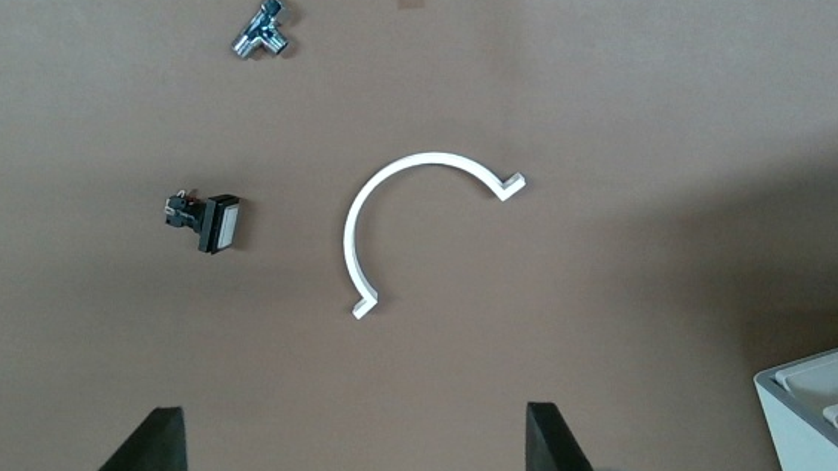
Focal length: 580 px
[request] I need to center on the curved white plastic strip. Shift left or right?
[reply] right
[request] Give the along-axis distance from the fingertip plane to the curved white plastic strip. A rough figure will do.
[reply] 350 millimeters
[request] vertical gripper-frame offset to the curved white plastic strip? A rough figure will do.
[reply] 38 millimeters up
